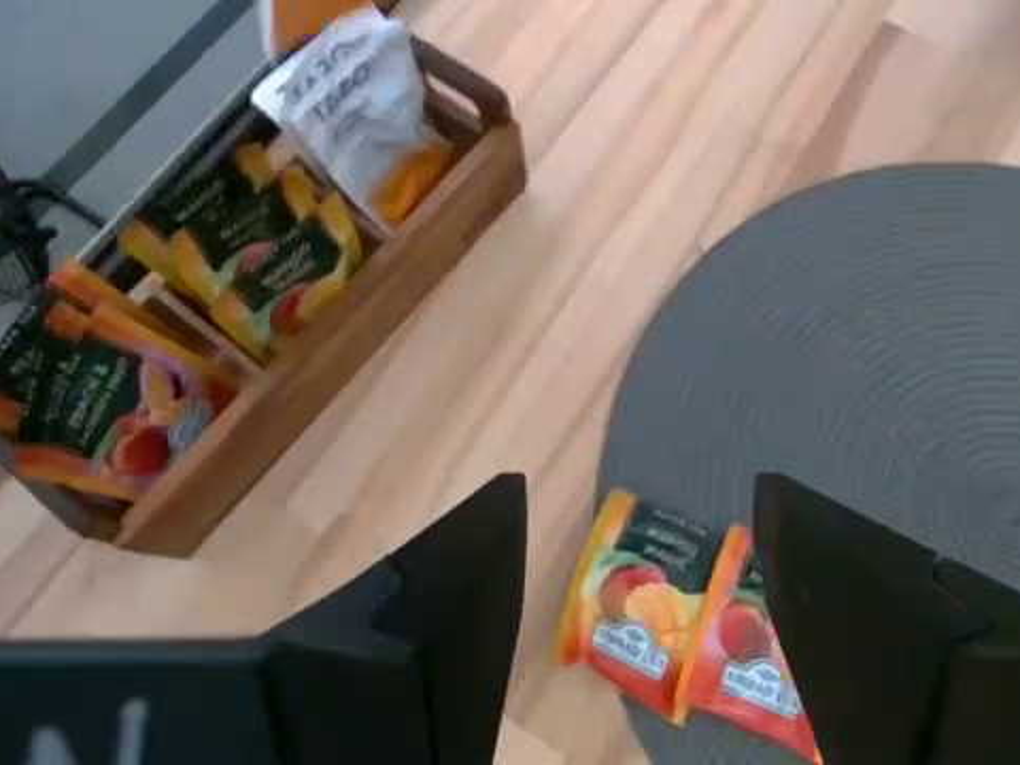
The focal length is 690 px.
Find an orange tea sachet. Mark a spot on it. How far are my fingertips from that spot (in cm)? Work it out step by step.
Where the fingertips would meet: at (645, 509), depth ≈ 11.0 cm
Orange tea sachet: at (640, 583), depth ≈ 28.6 cm
Forward = object depth − fingertip depth = 28.6 − 11.0 = 17.6 cm
Right of the fingertips ≈ 1.5 cm
Down from the fingertips ≈ 6.2 cm
Distance = √(forward² + right² + down²) = √(17.6² + 1.5² + 6.2²) = 18.7 cm
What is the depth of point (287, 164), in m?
0.303
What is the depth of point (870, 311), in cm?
33.2
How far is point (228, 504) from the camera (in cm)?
29.9
